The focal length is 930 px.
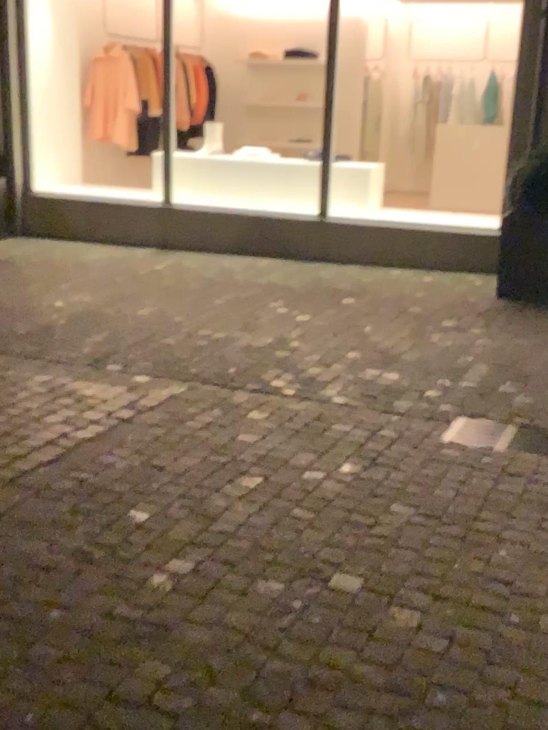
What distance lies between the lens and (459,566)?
9.50ft

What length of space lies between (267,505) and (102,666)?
108cm

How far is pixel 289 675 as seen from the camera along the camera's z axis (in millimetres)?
2339

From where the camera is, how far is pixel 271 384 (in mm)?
4773

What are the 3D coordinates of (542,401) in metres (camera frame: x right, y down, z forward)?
(1.32, 0.18, 4.59)

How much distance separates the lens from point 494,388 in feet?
15.7

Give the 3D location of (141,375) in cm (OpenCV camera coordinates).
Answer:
(-69, 6, 485)

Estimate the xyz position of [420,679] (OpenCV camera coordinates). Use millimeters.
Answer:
(365, 788, 2329)

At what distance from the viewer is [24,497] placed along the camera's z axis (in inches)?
132

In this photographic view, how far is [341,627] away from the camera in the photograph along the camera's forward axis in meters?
2.55

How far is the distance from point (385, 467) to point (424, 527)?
0.57 m

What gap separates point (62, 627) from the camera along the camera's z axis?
99.6 inches

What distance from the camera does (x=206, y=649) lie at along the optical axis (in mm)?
2440

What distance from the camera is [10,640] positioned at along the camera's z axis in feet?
8.10
